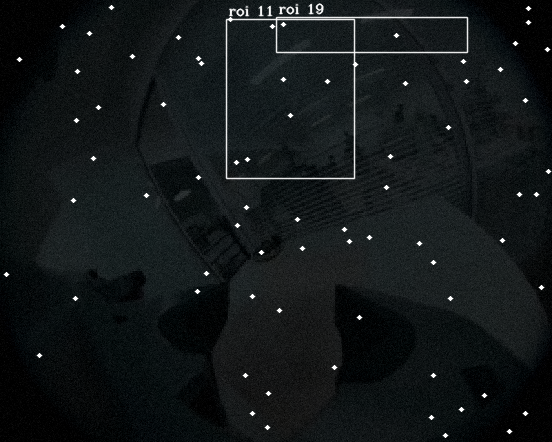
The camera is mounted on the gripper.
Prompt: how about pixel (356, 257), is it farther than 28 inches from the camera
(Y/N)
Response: N

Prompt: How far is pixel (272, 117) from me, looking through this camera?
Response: 16.3 inches

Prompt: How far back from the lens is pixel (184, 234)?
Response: 47.6 inches

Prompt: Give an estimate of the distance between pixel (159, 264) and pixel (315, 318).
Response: 55.9 inches

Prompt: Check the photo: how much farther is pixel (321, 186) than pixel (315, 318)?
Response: 9.9 inches

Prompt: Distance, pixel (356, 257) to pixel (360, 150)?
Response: 13.4 inches

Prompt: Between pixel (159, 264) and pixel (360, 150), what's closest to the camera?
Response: Pixel (360, 150)

